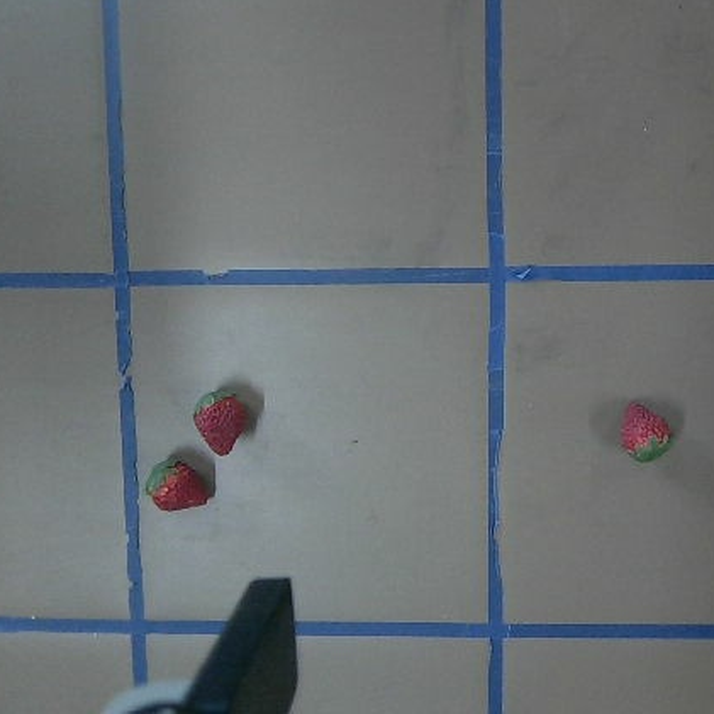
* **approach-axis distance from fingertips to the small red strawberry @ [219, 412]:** 12.8 in.
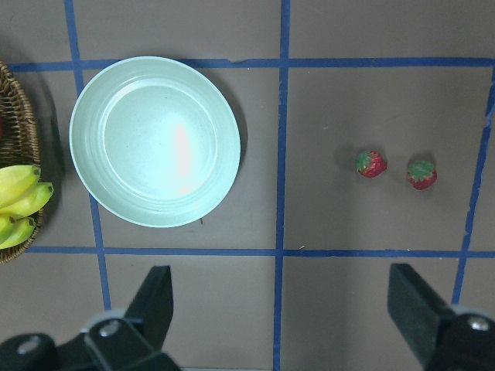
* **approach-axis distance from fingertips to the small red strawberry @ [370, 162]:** 10.3 in.
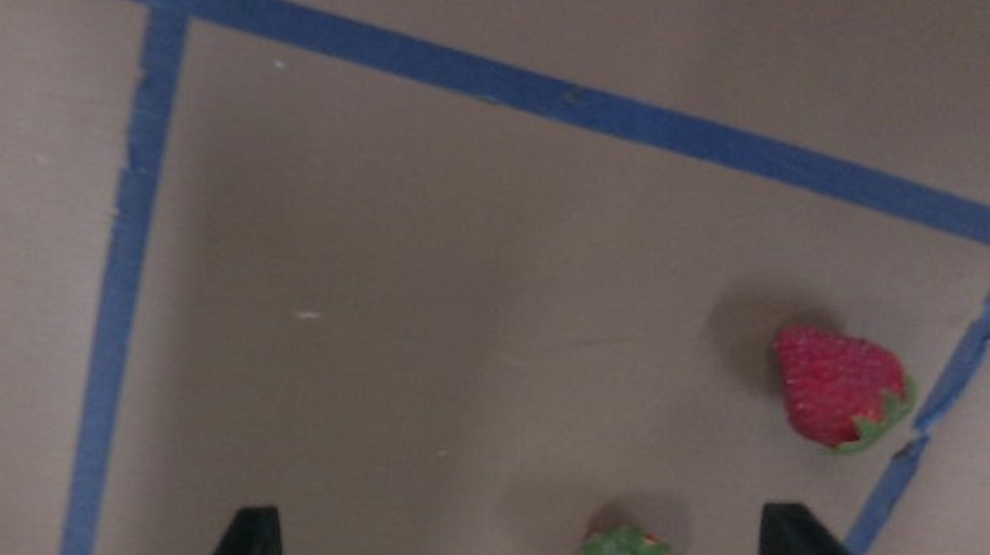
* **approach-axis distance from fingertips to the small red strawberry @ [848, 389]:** 2.0 in.
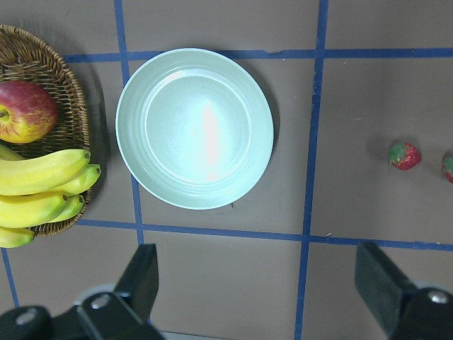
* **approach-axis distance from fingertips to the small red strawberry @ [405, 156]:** 8.8 in.
